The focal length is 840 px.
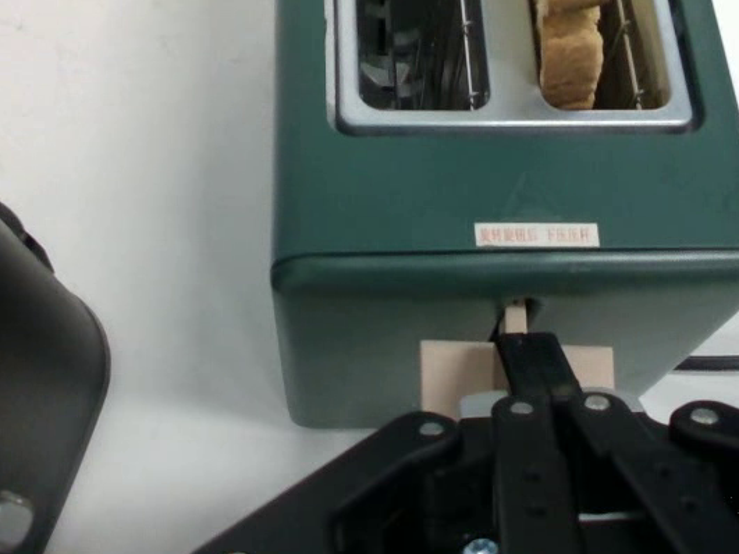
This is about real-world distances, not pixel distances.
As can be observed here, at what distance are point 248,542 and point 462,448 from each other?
0.147 feet

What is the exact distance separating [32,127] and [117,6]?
7.8 cm

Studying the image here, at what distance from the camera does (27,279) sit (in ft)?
0.888

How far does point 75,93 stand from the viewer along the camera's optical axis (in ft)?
1.319

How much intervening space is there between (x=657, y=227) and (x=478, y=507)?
93mm

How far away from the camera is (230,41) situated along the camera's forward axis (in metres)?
0.417

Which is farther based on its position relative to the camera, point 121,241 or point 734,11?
point 734,11

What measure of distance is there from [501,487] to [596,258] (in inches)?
3.77

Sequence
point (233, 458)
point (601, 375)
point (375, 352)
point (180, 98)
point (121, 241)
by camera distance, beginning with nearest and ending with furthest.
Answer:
point (601, 375) < point (375, 352) < point (233, 458) < point (121, 241) < point (180, 98)

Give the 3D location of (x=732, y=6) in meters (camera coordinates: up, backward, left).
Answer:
(0.141, -0.437, -0.188)

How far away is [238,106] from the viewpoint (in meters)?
0.401

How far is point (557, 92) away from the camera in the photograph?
21.6cm

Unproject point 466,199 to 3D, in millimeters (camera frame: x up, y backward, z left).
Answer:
(19, -204, -24)

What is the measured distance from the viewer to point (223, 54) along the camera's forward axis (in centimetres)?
41.4

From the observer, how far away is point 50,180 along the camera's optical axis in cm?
38.2

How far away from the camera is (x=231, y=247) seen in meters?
0.371

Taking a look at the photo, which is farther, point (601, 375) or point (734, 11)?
point (734, 11)

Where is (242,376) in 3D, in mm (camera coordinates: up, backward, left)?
(-41, -347, 52)

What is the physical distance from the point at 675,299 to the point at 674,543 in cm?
11.9

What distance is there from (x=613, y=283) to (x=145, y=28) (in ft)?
0.985

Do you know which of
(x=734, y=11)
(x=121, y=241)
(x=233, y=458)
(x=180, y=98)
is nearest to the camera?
(x=233, y=458)

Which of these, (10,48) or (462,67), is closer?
(462,67)

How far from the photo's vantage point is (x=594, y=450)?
0.440 feet
